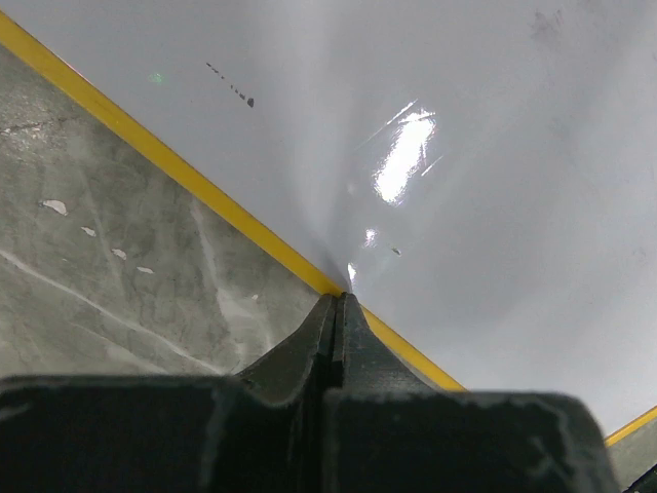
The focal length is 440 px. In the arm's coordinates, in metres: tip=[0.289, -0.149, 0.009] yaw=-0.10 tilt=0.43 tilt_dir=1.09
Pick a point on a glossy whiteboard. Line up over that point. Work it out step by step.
Glossy whiteboard: pixel (493, 153)
Where the gripper would land: (336, 292)
Gap right in the picture: about 0.049 m
Gap up in the picture: about 0.047 m
Picture right, in the arm's axes = (cos(yaw), sin(yaw)) = (cos(-0.10), sin(-0.10)) = (0.995, -0.100)
Picture up, in the arm's axes = (-sin(yaw), cos(yaw)) = (0.100, 0.995)
Move = gap right * picture right + gap up * picture up = 0.049 * (0.995, -0.100) + 0.047 * (0.100, 0.995) = (0.053, 0.042) m
New position = tip + move = (0.289, -0.149) + (0.053, 0.042) = (0.342, -0.107) m
Distance to move = sqrt(0.053^2 + 0.042^2) = 0.068 m
Already lined up (within 0.02 m)? 0.068 >= 0.02, so no
